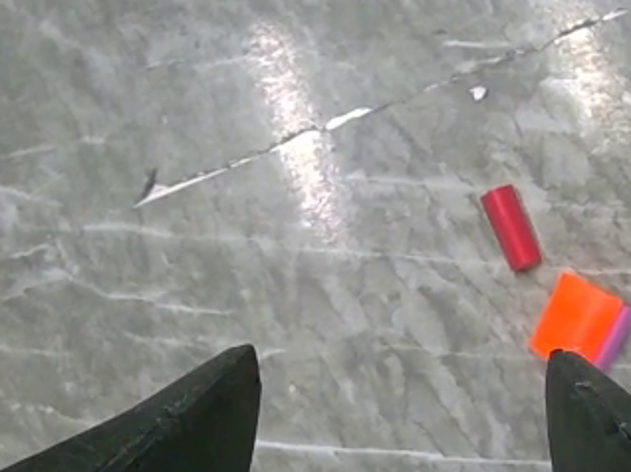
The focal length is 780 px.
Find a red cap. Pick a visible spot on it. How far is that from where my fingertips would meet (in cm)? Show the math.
Where the fingertips would meet: at (397, 368), depth: about 14.9 cm
Red cap: at (501, 205), depth: about 28.4 cm
Forward = object depth - fingertip depth = 28.4 - 14.9 = 13.5 cm
Right of the fingertips: about 3.3 cm
Down from the fingertips: about -4.3 cm
Straight-line distance = sqrt(forward^2 + right^2 + down^2) = sqrt(13.5^2 + 3.3^2 + (-4.3)^2) = 14.5 cm
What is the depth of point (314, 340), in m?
0.31
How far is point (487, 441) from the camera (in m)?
0.30
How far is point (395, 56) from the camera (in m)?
0.30
